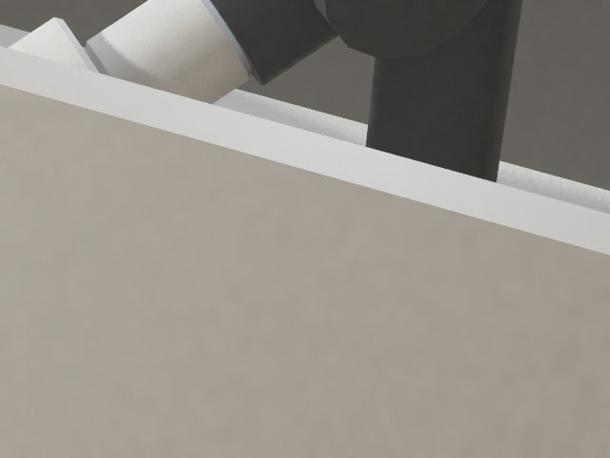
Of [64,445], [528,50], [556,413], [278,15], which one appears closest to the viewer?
[556,413]

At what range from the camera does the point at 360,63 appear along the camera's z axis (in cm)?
351.0

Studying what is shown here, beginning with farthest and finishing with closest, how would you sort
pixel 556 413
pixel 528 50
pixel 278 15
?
pixel 528 50 → pixel 278 15 → pixel 556 413

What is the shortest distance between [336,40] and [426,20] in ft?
8.877

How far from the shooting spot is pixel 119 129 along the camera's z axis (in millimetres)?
640

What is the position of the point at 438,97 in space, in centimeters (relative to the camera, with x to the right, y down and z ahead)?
(5.4, -5.3, 90.7)

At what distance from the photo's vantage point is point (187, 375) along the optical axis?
0.677 m

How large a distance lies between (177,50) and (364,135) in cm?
78.6

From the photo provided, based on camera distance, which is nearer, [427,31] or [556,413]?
[556,413]

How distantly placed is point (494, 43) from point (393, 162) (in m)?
0.277

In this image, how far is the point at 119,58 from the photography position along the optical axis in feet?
2.810

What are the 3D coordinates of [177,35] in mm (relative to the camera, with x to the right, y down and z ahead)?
(-48, -74, 856)

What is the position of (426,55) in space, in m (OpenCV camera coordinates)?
(0.049, -0.069, 0.898)

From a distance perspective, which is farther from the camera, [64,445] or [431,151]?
[431,151]

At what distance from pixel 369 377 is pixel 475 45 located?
272 millimetres

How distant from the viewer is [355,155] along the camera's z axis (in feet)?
2.079

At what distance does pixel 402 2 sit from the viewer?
2.818 ft

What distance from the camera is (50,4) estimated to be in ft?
11.731

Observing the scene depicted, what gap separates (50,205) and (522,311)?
145 millimetres

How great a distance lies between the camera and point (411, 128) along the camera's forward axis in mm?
919

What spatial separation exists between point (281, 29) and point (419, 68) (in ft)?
0.236

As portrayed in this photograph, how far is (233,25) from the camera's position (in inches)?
33.56
